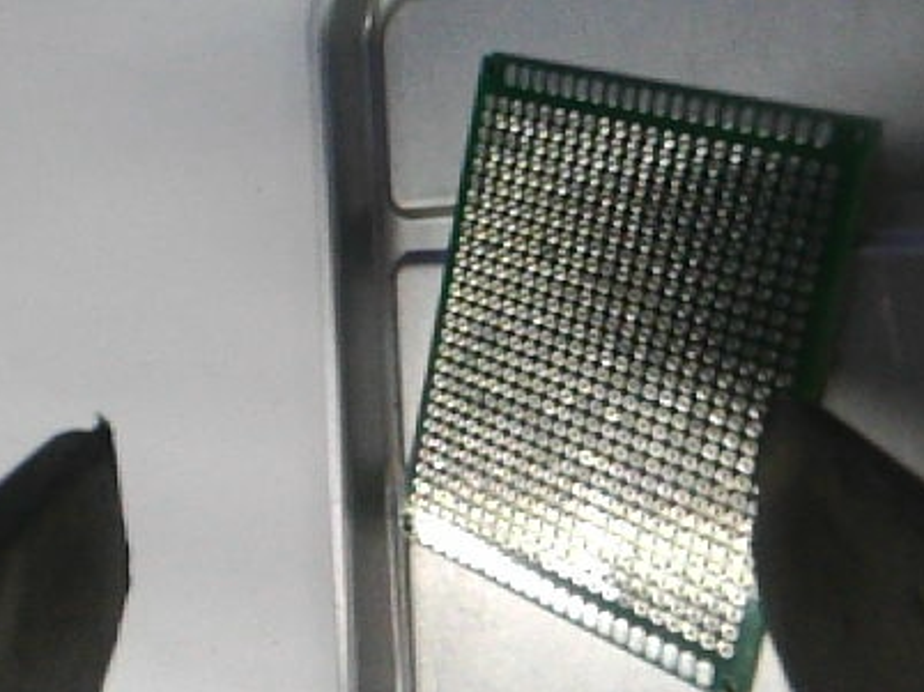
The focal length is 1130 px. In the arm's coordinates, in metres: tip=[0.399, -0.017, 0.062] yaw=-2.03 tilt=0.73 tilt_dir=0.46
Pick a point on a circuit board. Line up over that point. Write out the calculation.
Circuit board: pixel (656, 235)
Where the gripper would land: (661, 433)
Error right in the picture ≈ 0.001 m
Error up in the picture ≈ 0.028 m
Picture right, in the arm's axes = (cos(yaw), sin(yaw)) = (cos(-2.03), sin(-2.03)) = (-0.443, -0.896)
Picture up, in the arm's axes = (-sin(yaw), cos(yaw)) = (0.896, -0.443)
Move = error right × picture right + error up × picture up = 0.001 × (-0.443, -0.896) + 0.028 × (0.896, -0.443) = (0.025, -0.013) m
Target = tip + move = (0.399, -0.017) + (0.025, -0.013) = (0.424, -0.030) m
Distance to move = √(0.025² + (-0.013)²) = 0.028 m
Already lined up (within 0.02 m)? 0.028 ≥ 0.02, so no
